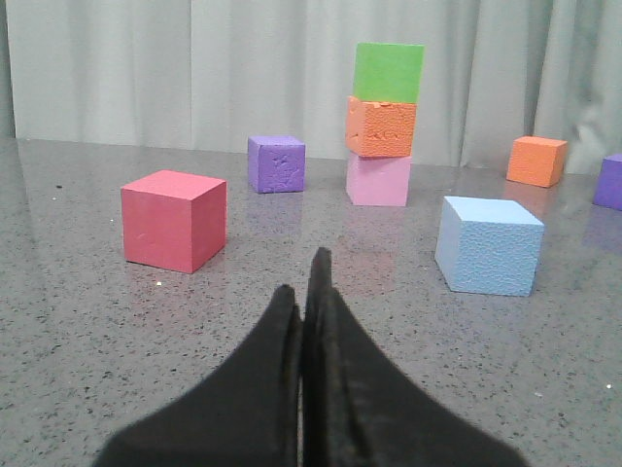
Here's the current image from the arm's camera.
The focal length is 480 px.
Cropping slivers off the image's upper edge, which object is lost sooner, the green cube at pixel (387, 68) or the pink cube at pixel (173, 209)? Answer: the green cube
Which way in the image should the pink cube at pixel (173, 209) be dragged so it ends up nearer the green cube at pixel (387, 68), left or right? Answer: right
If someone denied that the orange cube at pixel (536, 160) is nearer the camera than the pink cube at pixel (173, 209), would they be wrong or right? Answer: right
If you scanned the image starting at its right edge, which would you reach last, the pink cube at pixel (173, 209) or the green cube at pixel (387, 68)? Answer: the pink cube
